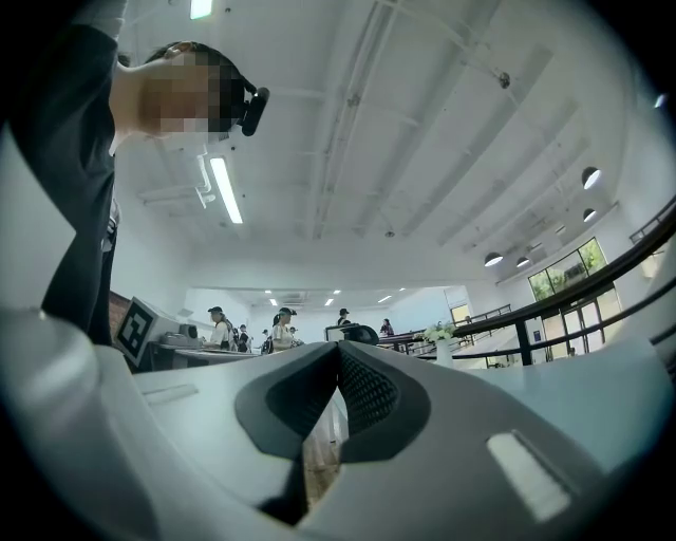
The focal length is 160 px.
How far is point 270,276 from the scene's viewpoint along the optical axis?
3387mm

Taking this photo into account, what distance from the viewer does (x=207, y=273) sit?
303.3 centimetres

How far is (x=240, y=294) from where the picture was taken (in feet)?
15.232

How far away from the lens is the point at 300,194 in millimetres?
2843

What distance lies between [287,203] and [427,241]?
166.37 inches

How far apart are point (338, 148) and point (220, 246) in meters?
3.343

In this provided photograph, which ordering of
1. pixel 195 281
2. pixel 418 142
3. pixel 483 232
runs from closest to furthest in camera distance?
pixel 418 142 < pixel 195 281 < pixel 483 232

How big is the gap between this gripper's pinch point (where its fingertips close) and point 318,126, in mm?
2550

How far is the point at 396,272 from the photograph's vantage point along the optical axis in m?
4.150

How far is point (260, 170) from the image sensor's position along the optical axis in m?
2.212

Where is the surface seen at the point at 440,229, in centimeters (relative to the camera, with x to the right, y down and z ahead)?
(311.2, -109.7, 435.5)

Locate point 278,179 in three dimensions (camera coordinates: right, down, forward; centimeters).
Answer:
(-103.3, -147.3, 243.5)

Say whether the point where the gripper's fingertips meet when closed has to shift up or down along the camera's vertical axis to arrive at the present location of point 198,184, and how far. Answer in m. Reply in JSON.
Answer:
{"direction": "up", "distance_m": 1.101}

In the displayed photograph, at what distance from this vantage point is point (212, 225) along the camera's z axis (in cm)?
289.0

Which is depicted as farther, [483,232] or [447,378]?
[483,232]

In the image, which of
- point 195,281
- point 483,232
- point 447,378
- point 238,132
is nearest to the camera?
point 447,378

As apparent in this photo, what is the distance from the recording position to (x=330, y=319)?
202.80 inches

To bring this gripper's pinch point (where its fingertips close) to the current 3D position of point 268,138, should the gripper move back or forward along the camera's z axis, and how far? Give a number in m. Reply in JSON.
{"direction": "forward", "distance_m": 1.679}

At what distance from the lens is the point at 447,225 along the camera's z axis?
420.3cm

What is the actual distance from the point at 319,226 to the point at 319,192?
968 mm

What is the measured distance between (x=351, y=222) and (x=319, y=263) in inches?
50.68

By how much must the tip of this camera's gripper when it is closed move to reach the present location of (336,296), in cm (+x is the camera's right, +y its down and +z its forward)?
(-8.4, 98.2, 521.6)

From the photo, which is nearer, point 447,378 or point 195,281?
point 447,378

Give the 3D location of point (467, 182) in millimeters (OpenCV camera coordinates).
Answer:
(2925, -1904, 2826)

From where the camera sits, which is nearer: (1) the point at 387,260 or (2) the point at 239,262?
(2) the point at 239,262

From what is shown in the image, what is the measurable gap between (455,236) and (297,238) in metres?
4.668

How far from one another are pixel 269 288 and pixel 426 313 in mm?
4912
